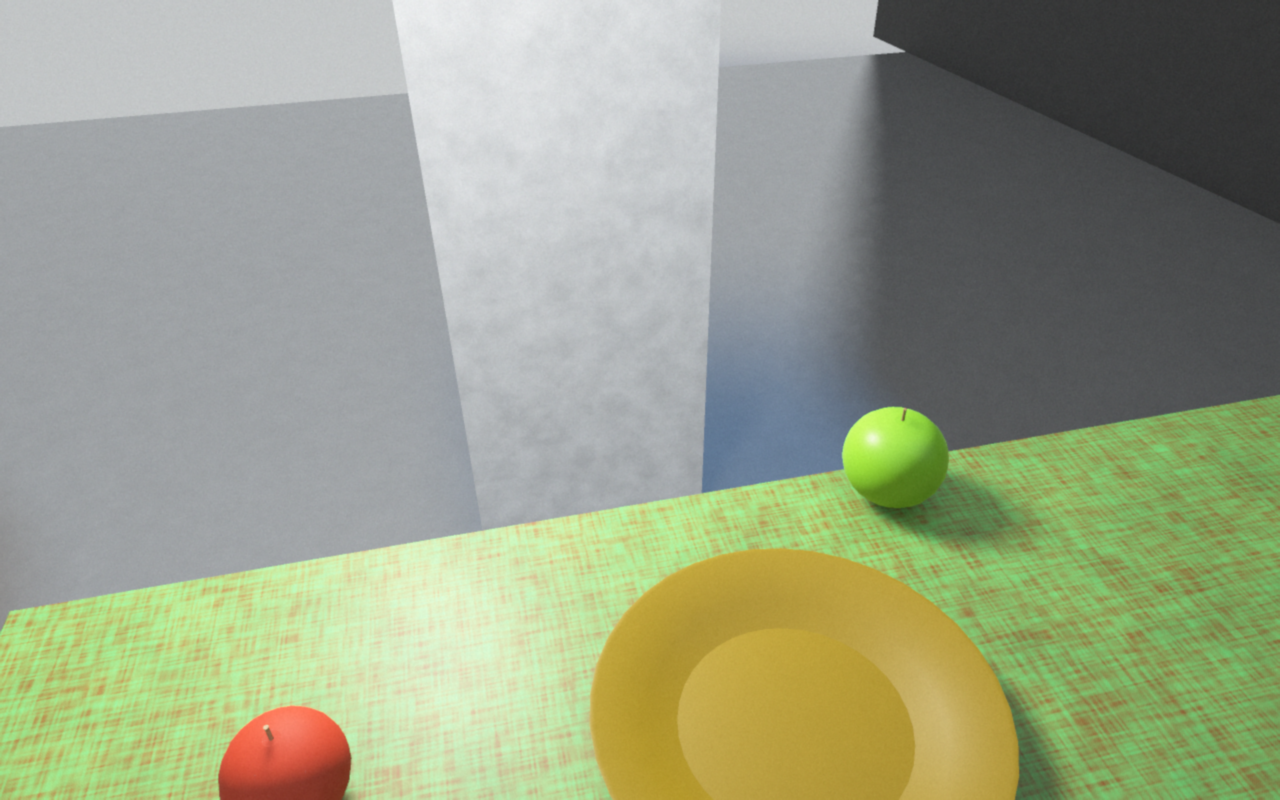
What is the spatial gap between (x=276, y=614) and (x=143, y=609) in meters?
0.09

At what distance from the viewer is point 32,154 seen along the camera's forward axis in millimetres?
3805

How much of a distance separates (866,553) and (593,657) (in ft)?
0.68

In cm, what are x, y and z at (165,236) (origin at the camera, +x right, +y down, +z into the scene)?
(-170.4, -58.7, 314.6)

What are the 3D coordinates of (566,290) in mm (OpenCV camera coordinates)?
(-133, -198, 1584)

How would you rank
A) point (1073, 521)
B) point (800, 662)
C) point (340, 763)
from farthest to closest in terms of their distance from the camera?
point (1073, 521)
point (800, 662)
point (340, 763)

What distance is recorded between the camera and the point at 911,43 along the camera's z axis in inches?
189.75

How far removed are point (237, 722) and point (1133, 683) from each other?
539 mm

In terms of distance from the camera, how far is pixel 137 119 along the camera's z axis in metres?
4.15

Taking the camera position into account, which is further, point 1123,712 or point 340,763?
point 1123,712

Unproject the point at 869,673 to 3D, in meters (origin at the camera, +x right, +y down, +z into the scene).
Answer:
(0.140, 0.167, 0.536)

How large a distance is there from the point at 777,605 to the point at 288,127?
4.10 metres

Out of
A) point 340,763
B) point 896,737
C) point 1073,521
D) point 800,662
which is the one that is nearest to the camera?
point 340,763

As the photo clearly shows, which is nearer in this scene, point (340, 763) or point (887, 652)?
point (340, 763)

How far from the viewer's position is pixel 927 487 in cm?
62.2

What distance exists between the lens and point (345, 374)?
2.44m

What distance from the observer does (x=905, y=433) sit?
62.0 cm

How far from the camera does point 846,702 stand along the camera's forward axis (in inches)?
20.48

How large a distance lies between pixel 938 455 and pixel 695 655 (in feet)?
0.74

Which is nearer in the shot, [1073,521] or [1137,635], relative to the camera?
[1137,635]

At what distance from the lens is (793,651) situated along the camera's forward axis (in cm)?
55.0

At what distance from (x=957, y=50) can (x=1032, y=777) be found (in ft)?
15.38

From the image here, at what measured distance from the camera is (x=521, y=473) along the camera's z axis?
5.947 feet
